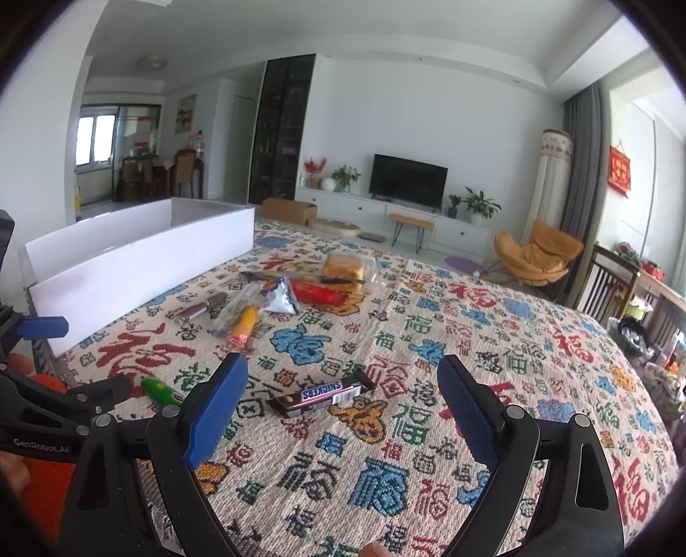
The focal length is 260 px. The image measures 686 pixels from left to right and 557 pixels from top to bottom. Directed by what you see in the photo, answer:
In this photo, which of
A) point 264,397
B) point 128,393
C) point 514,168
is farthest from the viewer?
point 514,168

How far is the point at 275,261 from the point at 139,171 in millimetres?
4986

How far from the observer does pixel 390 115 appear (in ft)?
8.572

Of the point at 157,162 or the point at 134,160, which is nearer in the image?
the point at 157,162

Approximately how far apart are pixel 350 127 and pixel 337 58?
3.590ft

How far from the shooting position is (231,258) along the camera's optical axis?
1.710ft

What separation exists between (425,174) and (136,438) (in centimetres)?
308.0

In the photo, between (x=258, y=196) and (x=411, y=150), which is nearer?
(x=411, y=150)

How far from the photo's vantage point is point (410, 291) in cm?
50.3

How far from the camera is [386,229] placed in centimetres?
287.7

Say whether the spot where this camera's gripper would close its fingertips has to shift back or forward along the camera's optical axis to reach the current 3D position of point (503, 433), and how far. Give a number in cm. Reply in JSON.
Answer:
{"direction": "back", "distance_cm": 7.2}

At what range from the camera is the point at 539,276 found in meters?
1.498

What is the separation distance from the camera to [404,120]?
8.450 feet

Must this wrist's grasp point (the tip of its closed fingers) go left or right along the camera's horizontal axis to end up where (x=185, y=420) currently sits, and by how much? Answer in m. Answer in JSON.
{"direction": "left", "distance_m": 0.047}

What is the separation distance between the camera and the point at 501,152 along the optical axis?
226.3 centimetres

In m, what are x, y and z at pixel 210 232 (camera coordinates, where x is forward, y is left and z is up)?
(0.438, 0.236, 0.094)

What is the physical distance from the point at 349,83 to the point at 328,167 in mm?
1181

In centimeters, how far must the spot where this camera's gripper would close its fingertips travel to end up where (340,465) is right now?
12.0

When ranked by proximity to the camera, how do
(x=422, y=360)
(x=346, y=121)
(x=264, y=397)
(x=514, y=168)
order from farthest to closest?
(x=346, y=121) > (x=514, y=168) > (x=422, y=360) > (x=264, y=397)

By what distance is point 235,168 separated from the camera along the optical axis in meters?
4.066

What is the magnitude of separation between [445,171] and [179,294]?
2.903 meters

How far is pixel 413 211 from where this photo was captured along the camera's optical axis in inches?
106.88

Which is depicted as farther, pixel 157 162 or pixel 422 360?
pixel 157 162

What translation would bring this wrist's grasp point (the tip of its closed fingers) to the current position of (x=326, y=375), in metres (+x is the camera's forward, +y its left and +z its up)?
(0.146, 0.016, -0.063)

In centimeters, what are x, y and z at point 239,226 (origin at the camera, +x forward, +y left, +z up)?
(52.0, 20.9, 11.9)

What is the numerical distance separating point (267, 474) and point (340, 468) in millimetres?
58

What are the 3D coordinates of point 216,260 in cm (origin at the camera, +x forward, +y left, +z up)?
(47.6, 24.0, 4.6)
